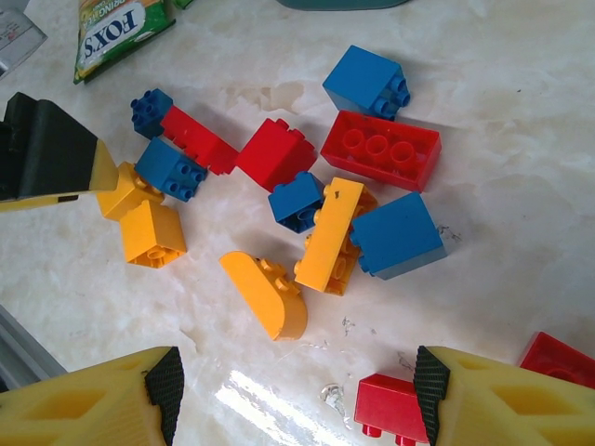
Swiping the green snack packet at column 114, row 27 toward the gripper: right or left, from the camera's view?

Right

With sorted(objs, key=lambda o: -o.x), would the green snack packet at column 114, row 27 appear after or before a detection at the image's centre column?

After

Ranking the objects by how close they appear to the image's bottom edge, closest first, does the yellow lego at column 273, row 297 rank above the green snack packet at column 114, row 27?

Yes

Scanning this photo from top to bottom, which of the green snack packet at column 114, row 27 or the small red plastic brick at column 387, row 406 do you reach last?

The small red plastic brick

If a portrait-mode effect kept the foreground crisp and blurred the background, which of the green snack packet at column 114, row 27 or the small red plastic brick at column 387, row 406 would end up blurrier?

The green snack packet

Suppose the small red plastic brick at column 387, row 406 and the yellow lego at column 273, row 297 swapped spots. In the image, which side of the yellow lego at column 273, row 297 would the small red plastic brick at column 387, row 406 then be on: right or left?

Left

